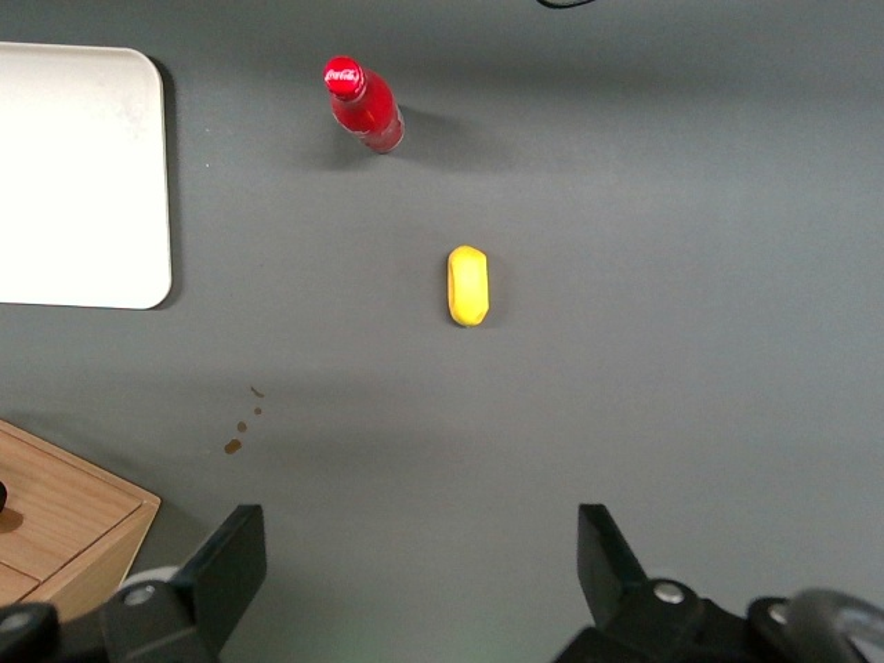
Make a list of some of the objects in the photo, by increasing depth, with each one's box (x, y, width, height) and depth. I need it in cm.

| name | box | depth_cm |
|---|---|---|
| red bottle | [323, 57, 80, 96] | 40.6 |
| yellow block | [448, 246, 41, 81] | 53.8 |
| wooden box | [0, 421, 160, 199] | 53.9 |
| white tray | [0, 43, 171, 266] | 56.5 |

